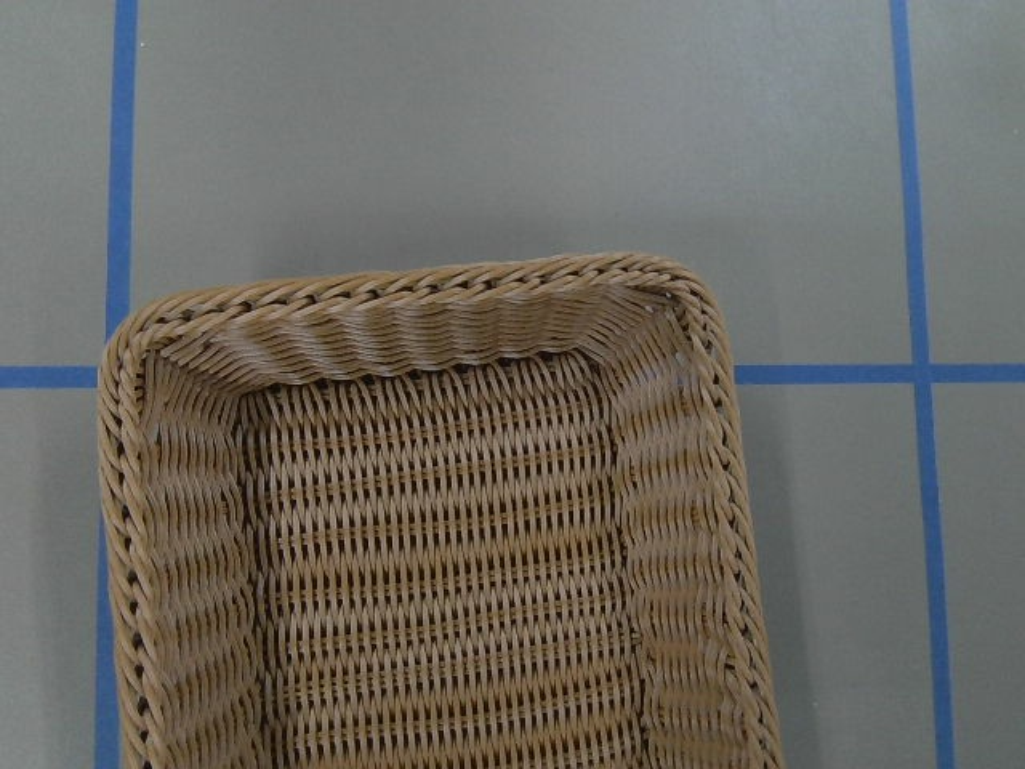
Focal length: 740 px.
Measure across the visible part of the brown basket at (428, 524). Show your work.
Actual span ≈ 24.7 cm
Edge pixels: (110, 553), (747, 505)
Apparent span = sqrt((747 - 110)^2 + (553 - 505)^2) = 639 px
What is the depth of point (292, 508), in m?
0.34
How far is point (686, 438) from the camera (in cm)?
32.1
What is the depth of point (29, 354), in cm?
33.9
